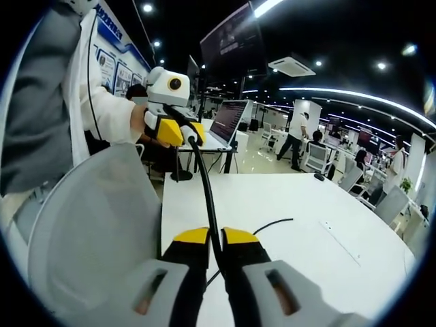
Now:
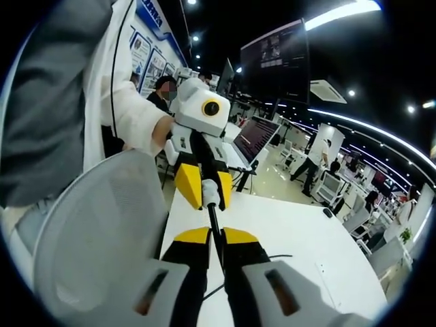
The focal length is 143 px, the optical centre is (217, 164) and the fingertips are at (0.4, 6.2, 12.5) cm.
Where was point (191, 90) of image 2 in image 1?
[156, 75]
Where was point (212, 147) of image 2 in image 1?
[182, 112]
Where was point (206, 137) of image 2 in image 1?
[176, 108]
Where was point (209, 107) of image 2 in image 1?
[173, 83]
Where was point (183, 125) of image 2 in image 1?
[155, 102]
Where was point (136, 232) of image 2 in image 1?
[131, 222]
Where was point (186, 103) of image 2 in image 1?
[154, 85]
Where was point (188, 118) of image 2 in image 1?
[158, 95]
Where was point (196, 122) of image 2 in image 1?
[165, 97]
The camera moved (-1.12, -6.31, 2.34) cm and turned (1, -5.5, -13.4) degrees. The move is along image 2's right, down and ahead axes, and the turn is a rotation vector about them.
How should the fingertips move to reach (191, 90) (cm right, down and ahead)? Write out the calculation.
Match in image 1: (156, 75)
Lens distortion: too large to triangulate
Depth ≈ 19.1 cm
Right of the camera ≈ -4.0 cm
Down from the camera ≈ -11.0 cm
Offset = (right, down, depth) − fingertips = (-4.0, -11.0, 19.1) − (0.4, 6.2, 12.5) = (-4.4, -17.2, 6.6) cm
Between the fingers? no
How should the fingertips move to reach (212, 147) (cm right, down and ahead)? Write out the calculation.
Match in image 1: (182, 112)
Lens distortion: too large to triangulate
Depth ≈ 19.5 cm
Right of the camera = (x − centre x) × depth / focal length = (212 − 217) × 19.5 / 143 = -0.7 cm
Down from the camera = (y − centre y) × depth / focal length = (147 − 164) × 19.5 / 143 = -2.3 cm
Offset = (right, down, depth) − fingertips = (-0.7, -2.3, 19.5) − (0.4, 6.2, 12.5) = (-1.1, -8.5, 7.0) cm
Between the fingers? no
